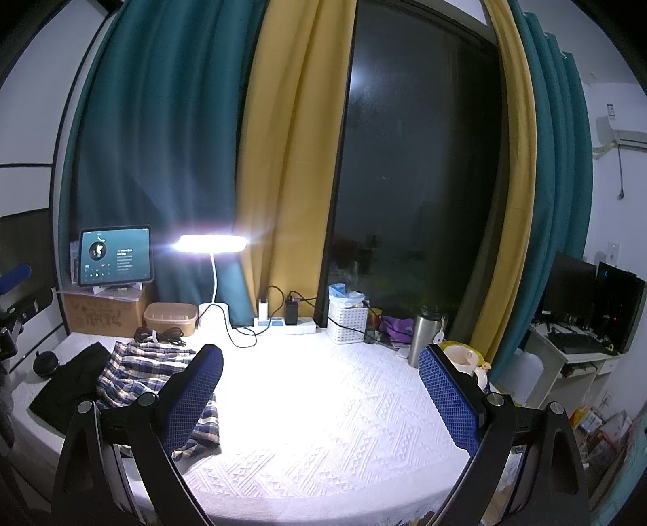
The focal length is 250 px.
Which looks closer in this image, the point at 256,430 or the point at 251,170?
the point at 256,430

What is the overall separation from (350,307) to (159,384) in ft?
1.644

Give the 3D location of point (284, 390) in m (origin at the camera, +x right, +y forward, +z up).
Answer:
(-0.078, 0.494, -0.237)

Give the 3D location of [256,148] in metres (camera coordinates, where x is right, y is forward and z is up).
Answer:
(-0.140, 0.488, 0.287)

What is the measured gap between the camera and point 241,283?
637mm

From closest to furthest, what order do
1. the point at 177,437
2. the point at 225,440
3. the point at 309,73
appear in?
the point at 177,437, the point at 225,440, the point at 309,73

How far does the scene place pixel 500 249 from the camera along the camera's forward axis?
26.57 inches

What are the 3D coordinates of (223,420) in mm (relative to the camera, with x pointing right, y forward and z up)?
(-178, 385, -260)

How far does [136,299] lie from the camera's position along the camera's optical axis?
0.515 metres

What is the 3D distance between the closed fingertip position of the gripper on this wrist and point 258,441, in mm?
351

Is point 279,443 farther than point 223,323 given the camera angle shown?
No

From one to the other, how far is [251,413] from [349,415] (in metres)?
0.190

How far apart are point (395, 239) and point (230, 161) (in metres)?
0.528

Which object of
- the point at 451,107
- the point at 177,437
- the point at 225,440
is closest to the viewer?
the point at 177,437

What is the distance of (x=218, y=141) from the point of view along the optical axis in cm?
45.8

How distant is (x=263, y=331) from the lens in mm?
687

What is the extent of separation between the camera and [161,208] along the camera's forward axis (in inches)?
21.69

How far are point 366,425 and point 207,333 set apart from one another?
0.479m

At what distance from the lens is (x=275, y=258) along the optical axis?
0.676m

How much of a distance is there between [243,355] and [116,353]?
0.317 meters

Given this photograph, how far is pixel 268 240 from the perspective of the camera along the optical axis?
652 mm

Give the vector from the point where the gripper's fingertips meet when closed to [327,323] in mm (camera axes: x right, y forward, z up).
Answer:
(20, 630, -99)

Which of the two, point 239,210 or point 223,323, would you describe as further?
point 223,323

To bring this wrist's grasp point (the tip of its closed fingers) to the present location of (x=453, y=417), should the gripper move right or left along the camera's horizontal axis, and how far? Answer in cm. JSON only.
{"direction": "right", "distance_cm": 4.8}

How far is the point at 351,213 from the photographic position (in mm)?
705

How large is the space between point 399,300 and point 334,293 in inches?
10.96

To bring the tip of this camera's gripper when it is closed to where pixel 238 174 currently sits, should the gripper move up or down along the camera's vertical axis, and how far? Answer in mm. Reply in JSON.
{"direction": "up", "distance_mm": 267}
